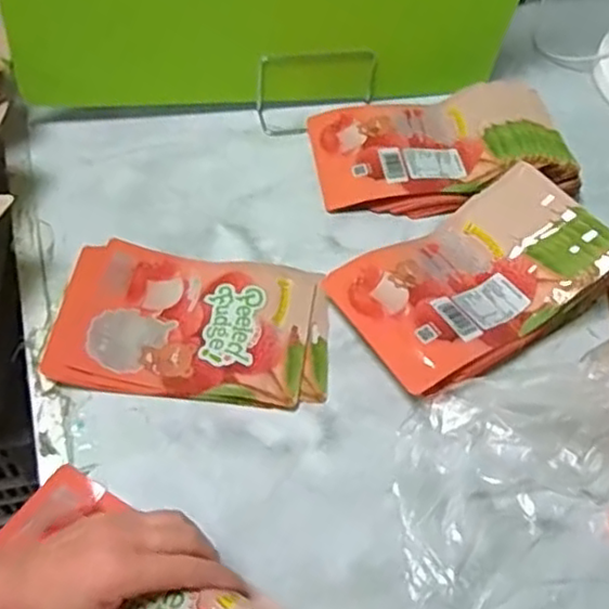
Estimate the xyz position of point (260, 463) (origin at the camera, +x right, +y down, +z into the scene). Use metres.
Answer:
(-0.039, 0.140, 0.605)

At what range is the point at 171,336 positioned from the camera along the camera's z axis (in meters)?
0.672

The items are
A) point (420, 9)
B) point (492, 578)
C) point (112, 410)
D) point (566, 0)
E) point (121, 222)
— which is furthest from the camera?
point (566, 0)

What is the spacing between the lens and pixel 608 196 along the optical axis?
0.884 metres

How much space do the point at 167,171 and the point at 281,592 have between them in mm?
486

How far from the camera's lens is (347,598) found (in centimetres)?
54.7

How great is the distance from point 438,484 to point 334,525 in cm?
10.0

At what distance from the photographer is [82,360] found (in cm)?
63.6

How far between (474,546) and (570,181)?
436 mm

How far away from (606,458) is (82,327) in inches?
19.70

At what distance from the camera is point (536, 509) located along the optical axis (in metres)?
0.608

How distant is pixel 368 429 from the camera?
63.5 cm

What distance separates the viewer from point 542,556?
582mm

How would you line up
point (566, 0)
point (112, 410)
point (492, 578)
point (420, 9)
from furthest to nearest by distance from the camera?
point (566, 0)
point (420, 9)
point (112, 410)
point (492, 578)

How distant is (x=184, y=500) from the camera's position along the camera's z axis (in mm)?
581

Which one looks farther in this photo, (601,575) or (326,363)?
(326,363)

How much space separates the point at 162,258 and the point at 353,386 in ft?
0.781

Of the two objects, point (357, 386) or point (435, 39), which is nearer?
point (357, 386)

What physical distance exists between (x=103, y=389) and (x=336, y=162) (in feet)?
1.246

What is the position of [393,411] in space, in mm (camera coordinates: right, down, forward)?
(84, 101, 648)

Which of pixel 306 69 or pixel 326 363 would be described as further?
pixel 306 69

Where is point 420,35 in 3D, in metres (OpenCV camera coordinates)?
(0.144, -0.332, 0.862)

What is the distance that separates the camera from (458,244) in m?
0.744
